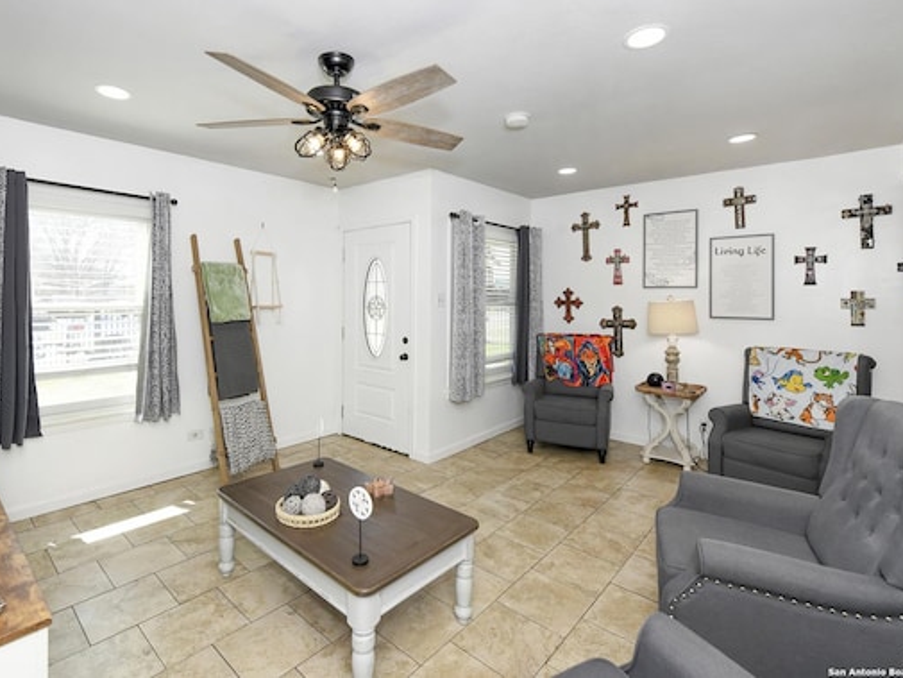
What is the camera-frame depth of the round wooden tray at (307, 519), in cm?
203.1
